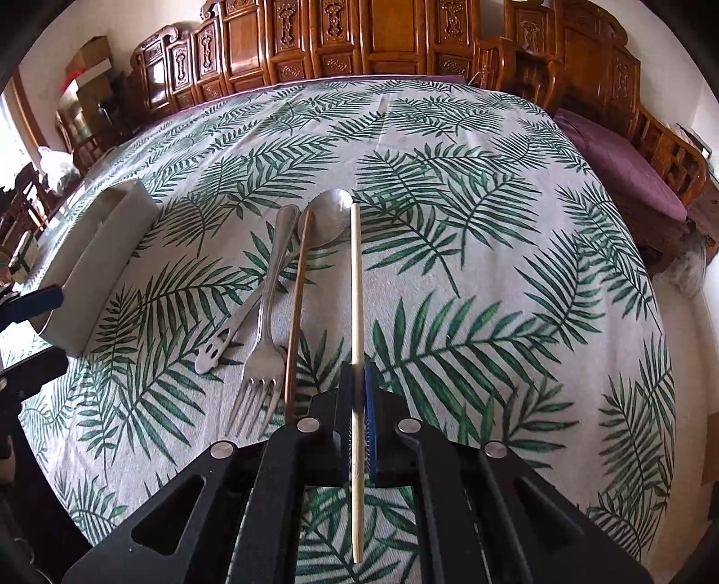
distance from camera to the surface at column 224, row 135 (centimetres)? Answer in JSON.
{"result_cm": 35.6}
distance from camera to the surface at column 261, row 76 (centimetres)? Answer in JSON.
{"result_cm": 92.9}
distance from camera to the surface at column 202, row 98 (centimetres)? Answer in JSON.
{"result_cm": 102.5}
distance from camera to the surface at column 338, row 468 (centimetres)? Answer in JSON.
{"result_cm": 6.6}
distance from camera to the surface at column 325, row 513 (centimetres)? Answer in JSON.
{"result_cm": 10.8}
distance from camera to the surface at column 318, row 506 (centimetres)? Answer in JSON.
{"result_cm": 11.1}
